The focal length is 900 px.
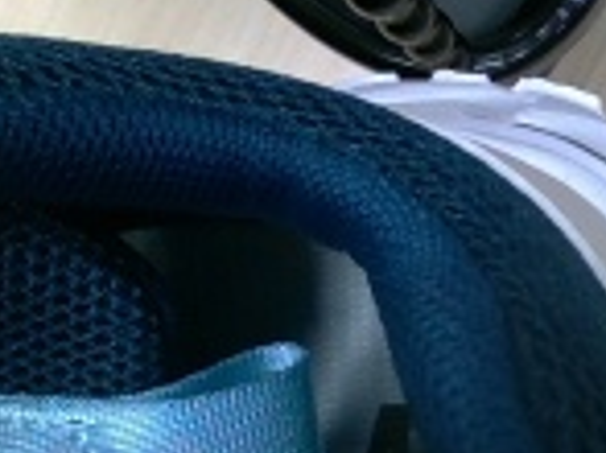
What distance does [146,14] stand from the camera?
462mm

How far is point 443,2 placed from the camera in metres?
0.311

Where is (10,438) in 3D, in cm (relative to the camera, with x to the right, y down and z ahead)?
(-2.7, 2.0, 9.2)

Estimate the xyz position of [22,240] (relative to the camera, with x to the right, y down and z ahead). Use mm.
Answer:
(-24, 2, 88)

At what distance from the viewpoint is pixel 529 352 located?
69 millimetres

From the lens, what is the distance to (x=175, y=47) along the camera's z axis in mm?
458

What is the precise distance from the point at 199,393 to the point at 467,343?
3.0 cm

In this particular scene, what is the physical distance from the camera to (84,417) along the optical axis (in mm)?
90

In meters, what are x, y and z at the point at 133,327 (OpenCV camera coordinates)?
(-0.015, 0.010, 0.089)

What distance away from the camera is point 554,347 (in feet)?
0.232

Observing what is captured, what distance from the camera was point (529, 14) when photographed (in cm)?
30.3

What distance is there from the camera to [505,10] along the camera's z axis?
30.9 centimetres

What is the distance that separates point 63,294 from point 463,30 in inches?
9.70

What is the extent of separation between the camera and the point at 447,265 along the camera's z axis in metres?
0.073
